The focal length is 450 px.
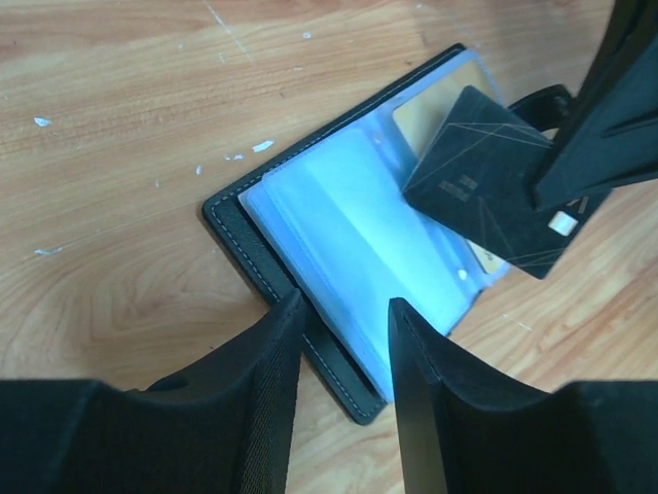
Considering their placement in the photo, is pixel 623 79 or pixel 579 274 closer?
pixel 623 79

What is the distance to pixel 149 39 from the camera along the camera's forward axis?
157mm

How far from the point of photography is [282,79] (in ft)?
0.583

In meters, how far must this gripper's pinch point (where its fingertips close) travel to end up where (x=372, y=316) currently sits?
0.026

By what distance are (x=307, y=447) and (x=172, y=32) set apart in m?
0.157

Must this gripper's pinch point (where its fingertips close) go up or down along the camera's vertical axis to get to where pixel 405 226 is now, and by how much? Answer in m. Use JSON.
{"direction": "up", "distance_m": 0.028}

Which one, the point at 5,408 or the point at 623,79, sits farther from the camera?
the point at 623,79

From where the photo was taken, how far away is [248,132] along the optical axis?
0.552ft

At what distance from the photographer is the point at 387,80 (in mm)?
201

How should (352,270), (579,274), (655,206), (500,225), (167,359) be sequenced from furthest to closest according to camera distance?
(655,206), (579,274), (500,225), (352,270), (167,359)

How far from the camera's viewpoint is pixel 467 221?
0.190 meters

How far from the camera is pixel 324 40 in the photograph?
189 mm

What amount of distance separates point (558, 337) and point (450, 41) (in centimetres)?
16.5

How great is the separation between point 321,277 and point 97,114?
92 mm

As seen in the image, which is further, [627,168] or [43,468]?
[627,168]

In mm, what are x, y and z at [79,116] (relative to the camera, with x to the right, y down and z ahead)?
(-79, -41, 144)

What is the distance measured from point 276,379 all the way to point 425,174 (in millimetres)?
113

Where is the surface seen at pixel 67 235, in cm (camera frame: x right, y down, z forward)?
(-8.0, -0.4, 13.8)

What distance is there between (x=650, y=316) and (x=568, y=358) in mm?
89

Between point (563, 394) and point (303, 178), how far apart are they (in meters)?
0.135

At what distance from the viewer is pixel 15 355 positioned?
5.05 inches

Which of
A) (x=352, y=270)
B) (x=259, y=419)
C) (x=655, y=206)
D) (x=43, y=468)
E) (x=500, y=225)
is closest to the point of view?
(x=43, y=468)

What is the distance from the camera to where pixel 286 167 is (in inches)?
6.30

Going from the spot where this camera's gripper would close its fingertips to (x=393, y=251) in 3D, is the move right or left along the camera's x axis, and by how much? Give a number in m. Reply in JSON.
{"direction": "right", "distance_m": 0.020}

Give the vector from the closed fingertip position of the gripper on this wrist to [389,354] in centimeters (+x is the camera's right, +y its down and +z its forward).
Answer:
(1.7, 2.2, 2.4)

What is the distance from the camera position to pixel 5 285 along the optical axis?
13.0 centimetres

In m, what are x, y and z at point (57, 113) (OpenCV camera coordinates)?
(-0.084, -0.041, 0.141)
